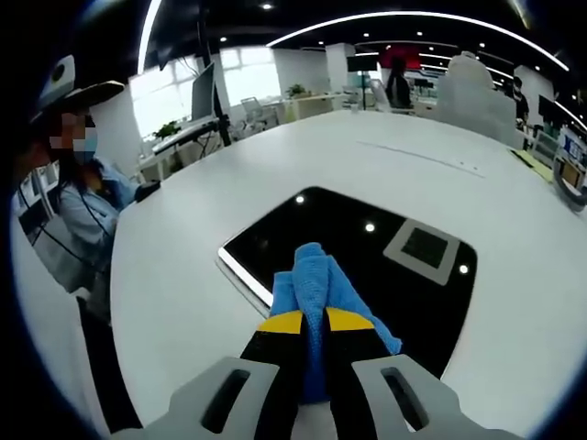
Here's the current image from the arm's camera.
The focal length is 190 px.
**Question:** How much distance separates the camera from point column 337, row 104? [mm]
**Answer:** ~4077 millimetres

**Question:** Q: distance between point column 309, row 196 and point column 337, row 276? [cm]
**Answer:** ~13.7 centimetres

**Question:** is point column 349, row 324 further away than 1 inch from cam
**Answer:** Yes

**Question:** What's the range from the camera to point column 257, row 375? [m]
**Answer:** ~0.051 metres

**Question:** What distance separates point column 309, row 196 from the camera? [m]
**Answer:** ~0.247 metres

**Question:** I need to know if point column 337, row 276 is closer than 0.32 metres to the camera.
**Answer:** Yes

